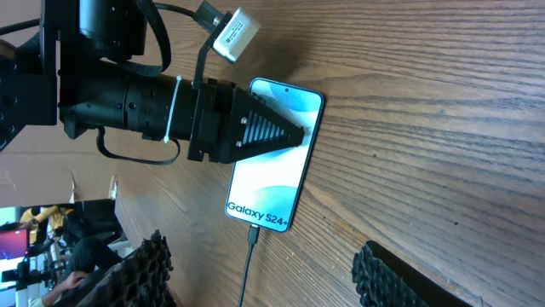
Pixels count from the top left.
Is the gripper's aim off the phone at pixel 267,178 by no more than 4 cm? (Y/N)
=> N
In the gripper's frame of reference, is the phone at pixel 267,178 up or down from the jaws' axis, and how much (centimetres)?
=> 8.2 down
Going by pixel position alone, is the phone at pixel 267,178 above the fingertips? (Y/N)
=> Y
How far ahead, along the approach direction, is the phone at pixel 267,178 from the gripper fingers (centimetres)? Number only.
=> 19.4
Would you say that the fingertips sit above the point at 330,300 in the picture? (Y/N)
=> Y
